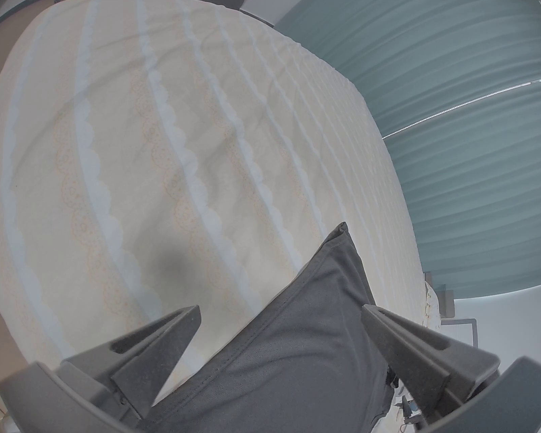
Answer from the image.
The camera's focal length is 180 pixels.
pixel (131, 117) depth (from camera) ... 0.120 m
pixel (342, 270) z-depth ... 0.256 m
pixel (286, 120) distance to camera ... 0.267 m
